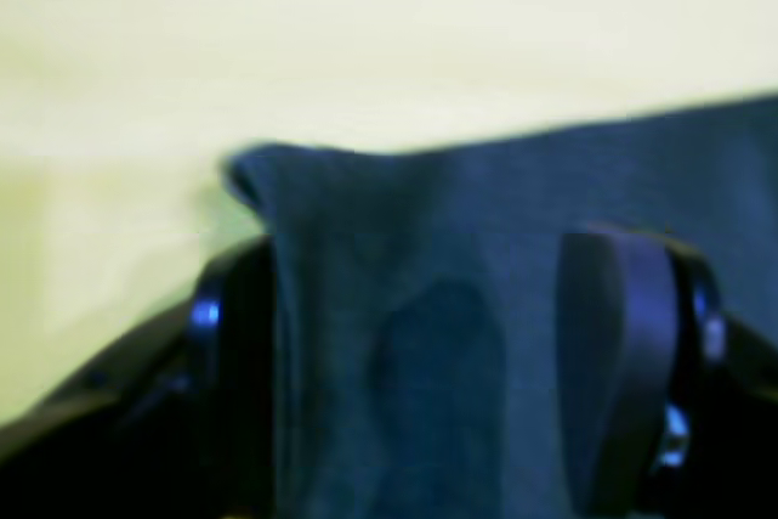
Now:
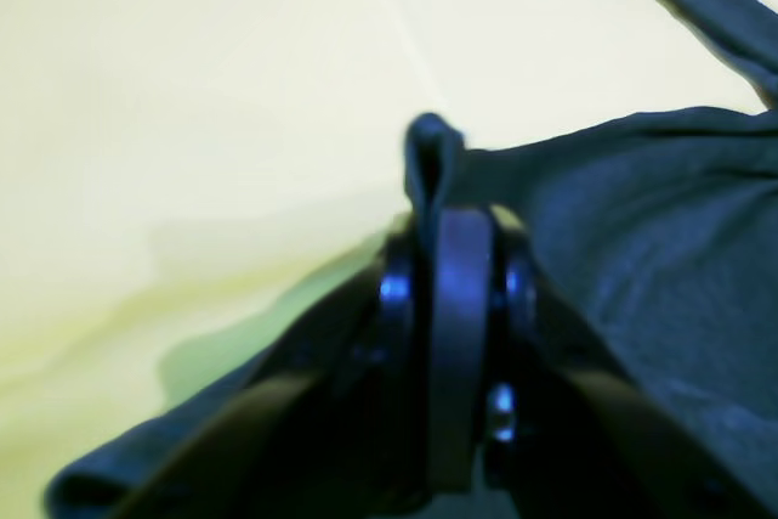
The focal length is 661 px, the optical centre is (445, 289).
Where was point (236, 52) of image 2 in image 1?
out of view
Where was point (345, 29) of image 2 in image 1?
out of view
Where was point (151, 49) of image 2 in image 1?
out of view
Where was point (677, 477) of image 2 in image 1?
on the gripper
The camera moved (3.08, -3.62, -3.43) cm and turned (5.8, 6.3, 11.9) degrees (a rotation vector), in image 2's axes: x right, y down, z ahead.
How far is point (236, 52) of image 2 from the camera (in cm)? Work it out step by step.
Same point in image 1: out of view, so can't triangulate
Depth ≈ 20.8 cm
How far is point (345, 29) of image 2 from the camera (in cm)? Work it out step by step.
Same point in image 1: out of view, so can't triangulate
Depth ≈ 23.4 cm
